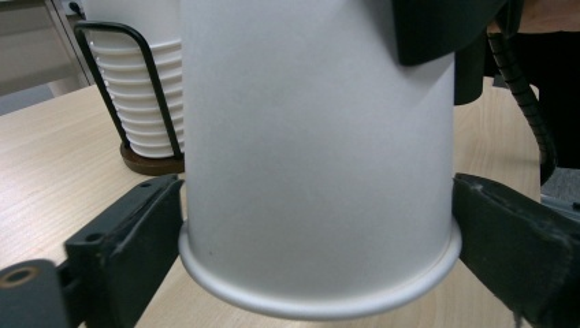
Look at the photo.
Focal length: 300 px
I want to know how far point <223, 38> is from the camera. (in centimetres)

Somewhere near 5.7 centimetres.

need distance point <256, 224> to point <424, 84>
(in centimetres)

Roughly 4.5 centimetres in a straight line.

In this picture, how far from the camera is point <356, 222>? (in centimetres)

Estimated at 6.1 centimetres.

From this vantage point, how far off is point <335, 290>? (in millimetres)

64 millimetres, roughly.

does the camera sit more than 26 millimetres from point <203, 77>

yes

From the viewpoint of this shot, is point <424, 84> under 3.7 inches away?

yes

